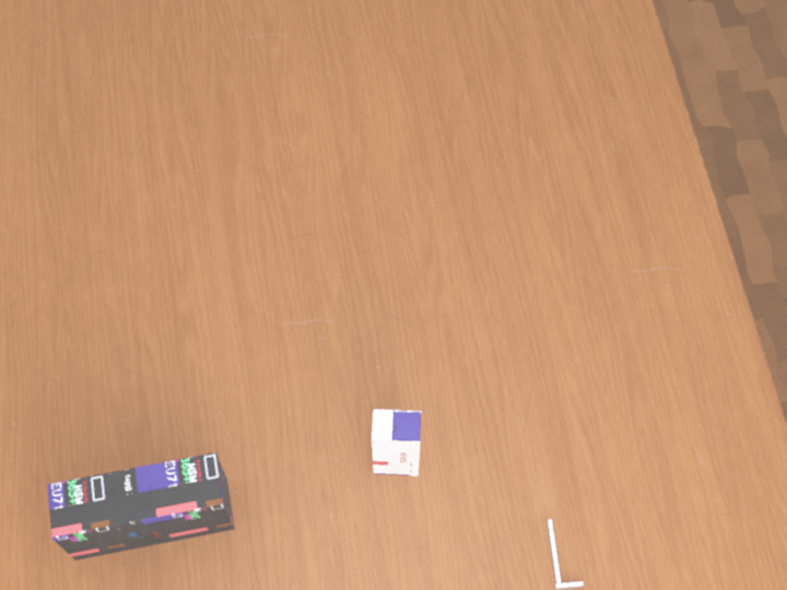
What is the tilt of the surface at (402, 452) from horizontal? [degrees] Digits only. 90
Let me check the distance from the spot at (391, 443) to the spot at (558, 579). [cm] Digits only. 18.0
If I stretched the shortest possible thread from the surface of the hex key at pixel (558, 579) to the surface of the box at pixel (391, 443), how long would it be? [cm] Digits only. 11.2
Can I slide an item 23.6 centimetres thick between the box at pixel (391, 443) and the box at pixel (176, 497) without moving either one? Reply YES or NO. NO
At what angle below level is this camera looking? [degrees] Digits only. 65
